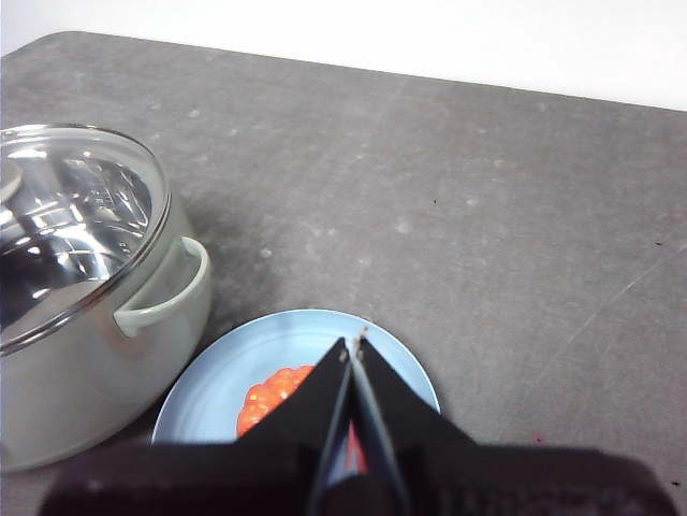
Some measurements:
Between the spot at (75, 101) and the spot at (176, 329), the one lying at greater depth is the spot at (75, 101).
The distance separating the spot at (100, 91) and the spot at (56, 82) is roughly 3.7in.
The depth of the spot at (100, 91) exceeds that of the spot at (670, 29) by 5.5in.
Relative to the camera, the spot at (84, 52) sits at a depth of 33.3in.
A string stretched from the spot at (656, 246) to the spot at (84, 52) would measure 36.1in.
